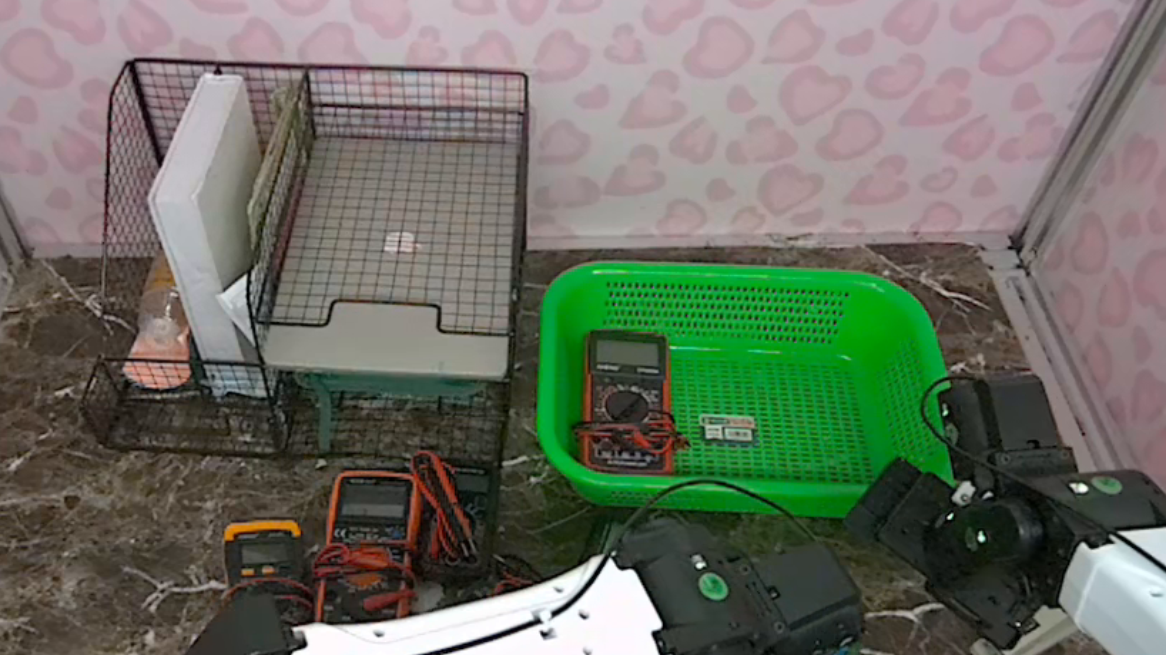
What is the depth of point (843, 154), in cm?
118.4
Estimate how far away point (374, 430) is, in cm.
106.8
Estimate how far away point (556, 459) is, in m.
0.938
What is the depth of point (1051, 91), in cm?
111.6
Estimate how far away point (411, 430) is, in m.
1.070
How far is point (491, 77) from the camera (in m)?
1.055
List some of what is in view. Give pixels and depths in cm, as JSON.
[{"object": "grey tray on rack", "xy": [378, 239], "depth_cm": 108.1}, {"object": "black wire mesh rack", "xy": [301, 258], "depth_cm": 106.4}]
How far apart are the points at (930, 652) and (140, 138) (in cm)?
90.5
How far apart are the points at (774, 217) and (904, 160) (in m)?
0.152
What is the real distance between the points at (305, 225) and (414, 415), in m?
0.224
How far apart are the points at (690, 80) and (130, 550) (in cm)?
72.7
